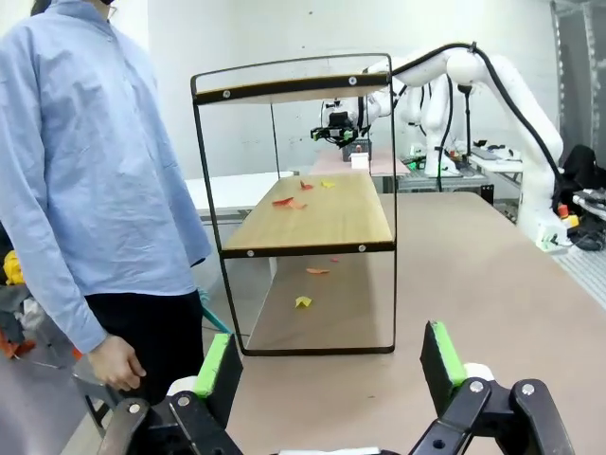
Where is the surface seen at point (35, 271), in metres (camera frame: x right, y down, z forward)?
(-0.390, 0.038, 0.372)

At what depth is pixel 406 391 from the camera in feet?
1.178

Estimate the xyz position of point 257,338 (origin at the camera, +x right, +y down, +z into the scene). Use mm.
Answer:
(-77, 137, 479)

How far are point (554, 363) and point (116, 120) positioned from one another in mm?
749

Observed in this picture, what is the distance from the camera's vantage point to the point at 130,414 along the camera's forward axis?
3.35 inches

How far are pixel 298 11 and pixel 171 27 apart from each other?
167.1 cm

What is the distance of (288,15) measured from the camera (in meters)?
2.933

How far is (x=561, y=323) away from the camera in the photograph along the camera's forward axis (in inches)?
16.41

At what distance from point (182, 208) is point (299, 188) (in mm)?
246

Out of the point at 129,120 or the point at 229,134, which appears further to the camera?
the point at 229,134

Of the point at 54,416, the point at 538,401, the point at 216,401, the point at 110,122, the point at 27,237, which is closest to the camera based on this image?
the point at 538,401

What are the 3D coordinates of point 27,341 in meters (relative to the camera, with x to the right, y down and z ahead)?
(-1.825, 0.626, 1.600)

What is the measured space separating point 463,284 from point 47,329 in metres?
2.177

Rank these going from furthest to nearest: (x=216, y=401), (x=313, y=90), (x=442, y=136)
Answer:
(x=442, y=136) → (x=313, y=90) → (x=216, y=401)

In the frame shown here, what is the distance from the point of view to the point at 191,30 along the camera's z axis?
2.068m

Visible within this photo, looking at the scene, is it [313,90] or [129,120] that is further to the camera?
[129,120]

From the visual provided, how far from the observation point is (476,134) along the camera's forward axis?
330.4 cm

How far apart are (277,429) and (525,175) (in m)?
0.984

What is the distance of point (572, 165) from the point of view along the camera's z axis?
212.1cm

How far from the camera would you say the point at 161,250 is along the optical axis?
577mm

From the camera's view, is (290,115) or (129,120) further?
(290,115)

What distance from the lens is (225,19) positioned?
2746 mm

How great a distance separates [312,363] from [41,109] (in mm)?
543
